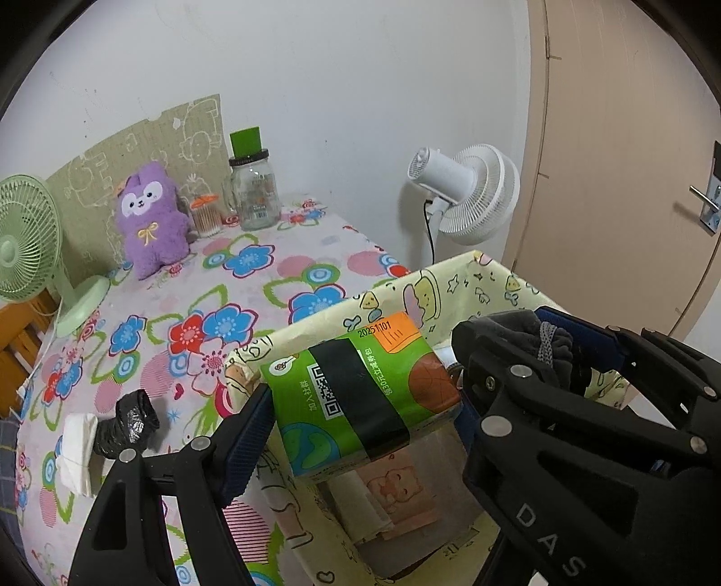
In camera coordinates, the point at [335, 187] has a depth of 63.7 cm.
In this photo, of the point at [534, 140] and the point at [417, 496], the one closer to the camera is the point at [417, 496].
The depth of the point at [362, 220] is 74.2 cm.
Of the point at [469, 381] and the point at [335, 498], the one farther from the camera is the point at [335, 498].
The z-distance from the camera to the point at [528, 239] is 101.1 cm.
The point at [417, 496] and the point at [335, 187] are 66.3 cm apart.
